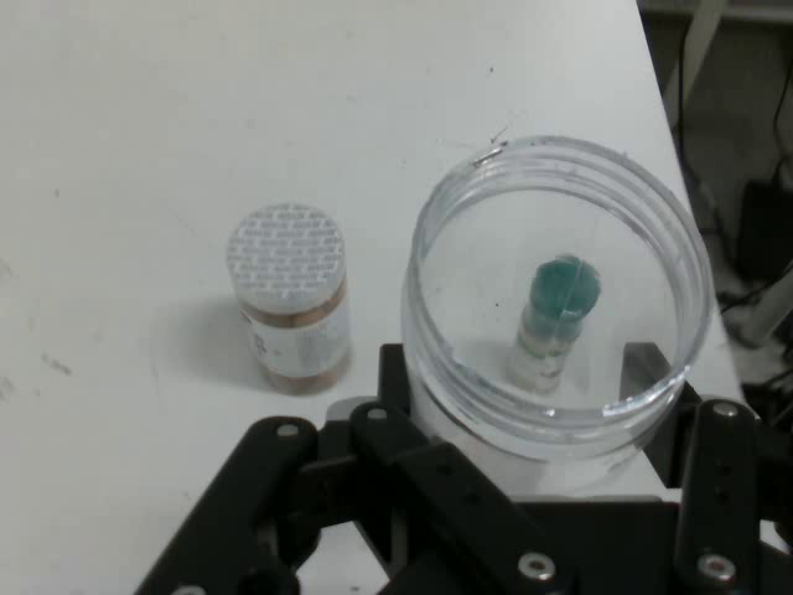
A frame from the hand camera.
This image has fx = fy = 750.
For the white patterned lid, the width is 0.06 metres.
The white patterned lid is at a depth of 0.40 metres.
